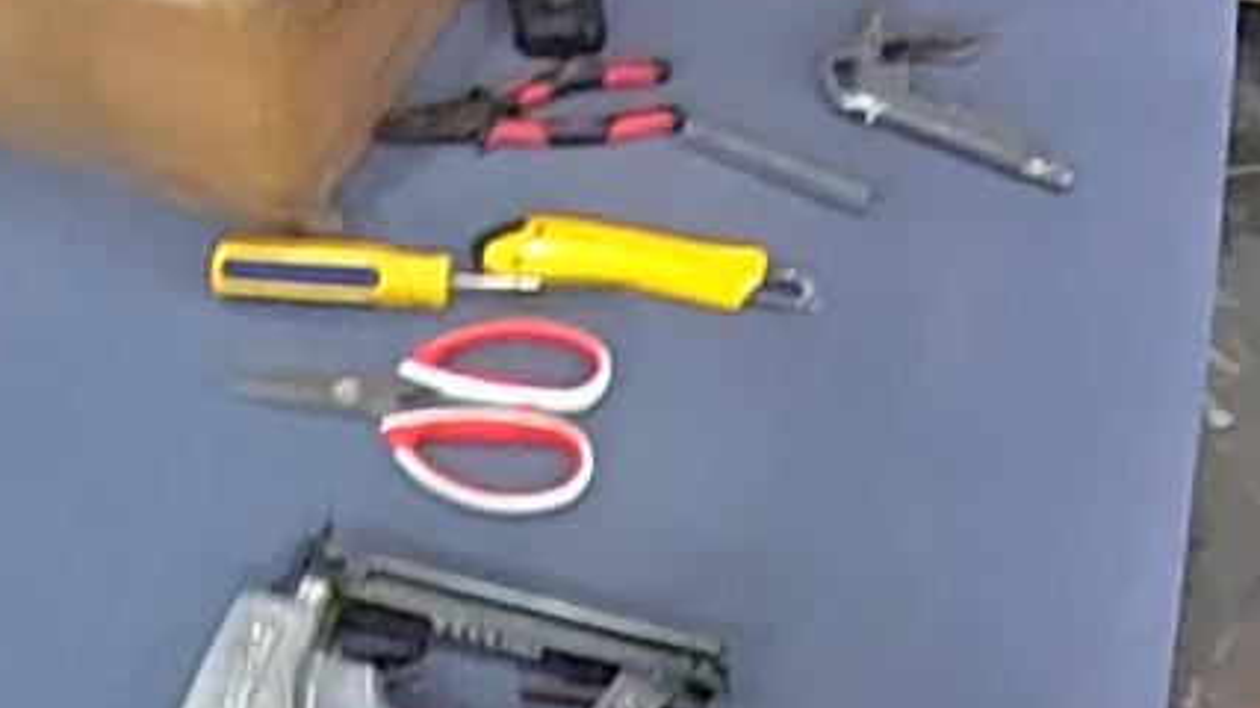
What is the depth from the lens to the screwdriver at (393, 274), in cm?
81.6
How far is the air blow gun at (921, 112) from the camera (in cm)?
89.1
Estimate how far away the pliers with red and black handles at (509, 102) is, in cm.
88.1
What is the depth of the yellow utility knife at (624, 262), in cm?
81.1
